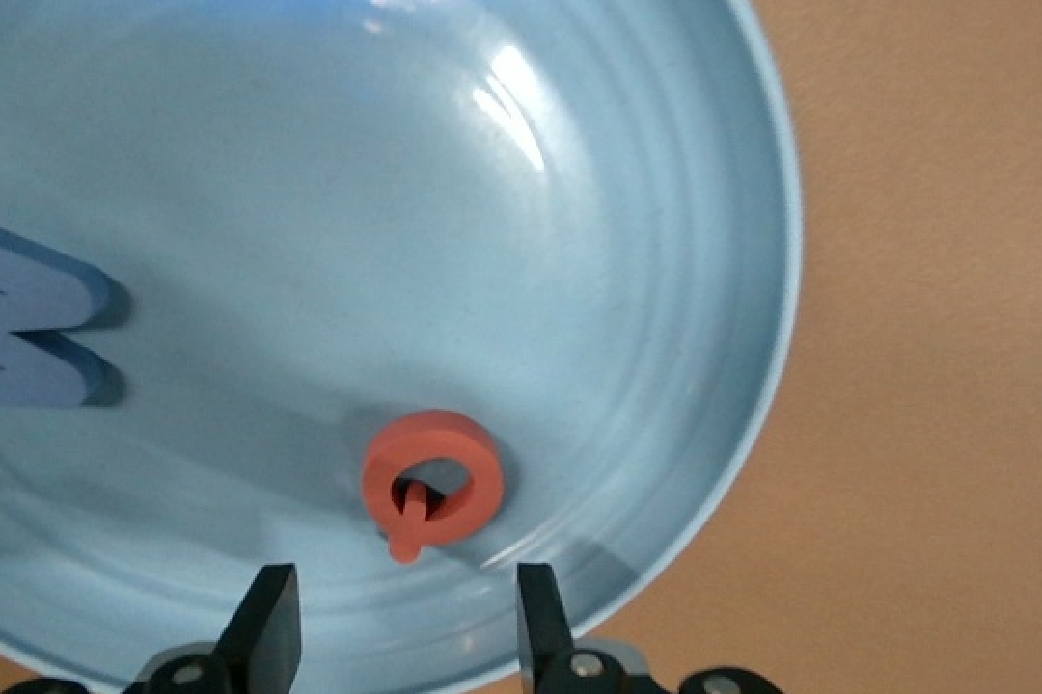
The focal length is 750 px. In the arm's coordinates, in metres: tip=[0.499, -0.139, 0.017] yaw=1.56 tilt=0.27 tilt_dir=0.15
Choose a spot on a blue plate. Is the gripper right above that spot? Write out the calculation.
Blue plate: pixel (406, 135)
Spot straight below the gripper: (406, 567)
Gap right in the picture ≈ 0.004 m
Gap up in the picture ≈ 0.097 m
Picture right, in the arm's axes = (cos(yaw), sin(yaw)) = (cos(1.56), sin(1.56)) = (0.011, 1.000)
Picture up, in the arm's axes = (-sin(yaw), cos(yaw)) = (-1.000, 0.011)
Move = gap right × picture right + gap up × picture up = 0.004 × (0.011, 1.000) + 0.097 × (-1.000, 0.011) = (-0.097, 0.005) m
Target = tip + move = (0.499, -0.139) + (-0.097, 0.005) = (0.402, -0.134) m
Distance to move = √((-0.097)² + 0.005²) = 0.097 m
Lined up (within 0.02 m)? 0.097 ≥ 0.02, so no
